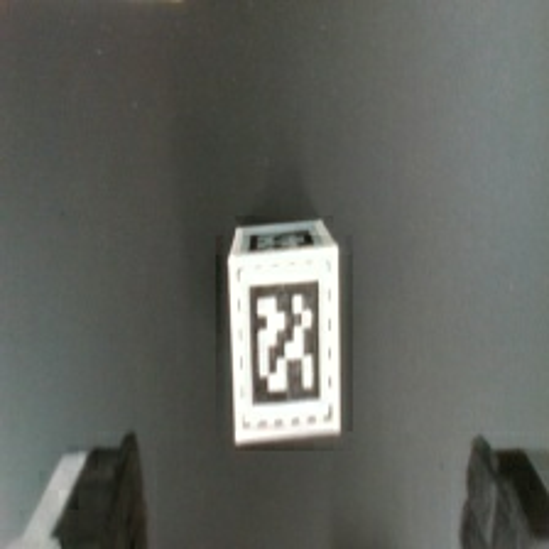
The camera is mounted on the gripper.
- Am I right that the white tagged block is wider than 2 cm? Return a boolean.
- True
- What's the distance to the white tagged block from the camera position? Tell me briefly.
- That's 10.9 cm.
